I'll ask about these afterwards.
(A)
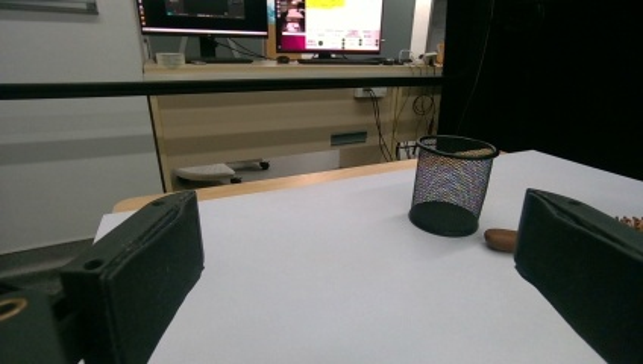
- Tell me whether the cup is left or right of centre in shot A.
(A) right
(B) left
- (A) right
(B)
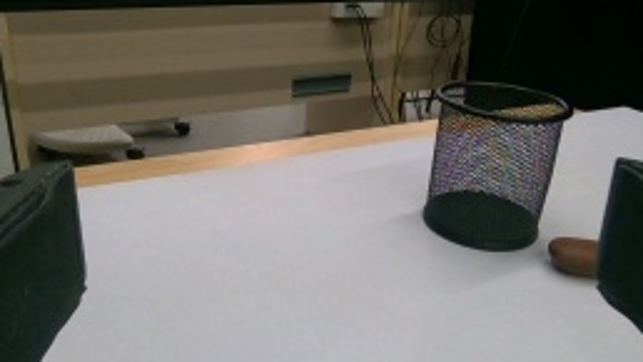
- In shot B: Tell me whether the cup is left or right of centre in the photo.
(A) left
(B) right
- (B) right
